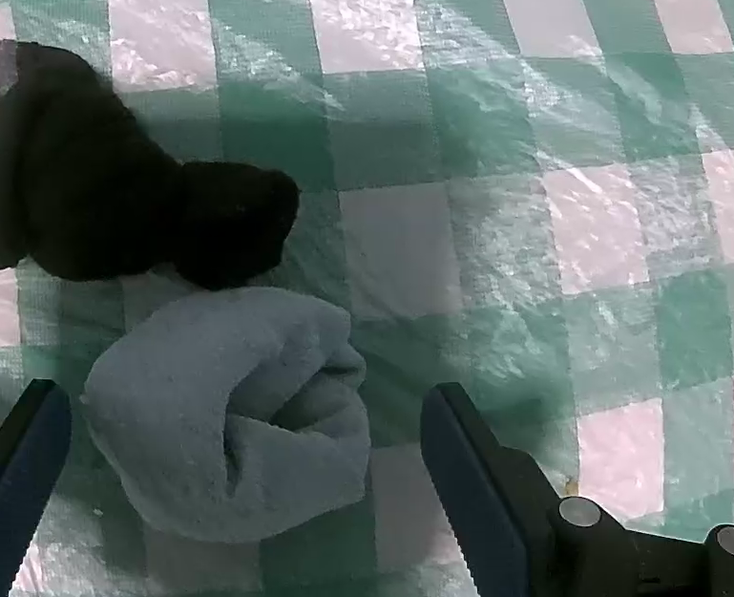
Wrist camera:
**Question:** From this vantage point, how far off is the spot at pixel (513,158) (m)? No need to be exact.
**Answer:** 0.16

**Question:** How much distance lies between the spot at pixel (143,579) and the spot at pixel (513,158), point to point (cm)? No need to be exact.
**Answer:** 15

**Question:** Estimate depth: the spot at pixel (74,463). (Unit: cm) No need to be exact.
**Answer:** 14

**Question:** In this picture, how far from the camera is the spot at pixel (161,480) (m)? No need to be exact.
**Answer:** 0.11

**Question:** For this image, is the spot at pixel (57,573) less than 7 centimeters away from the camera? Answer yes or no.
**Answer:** no

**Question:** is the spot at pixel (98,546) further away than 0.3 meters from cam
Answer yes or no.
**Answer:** no

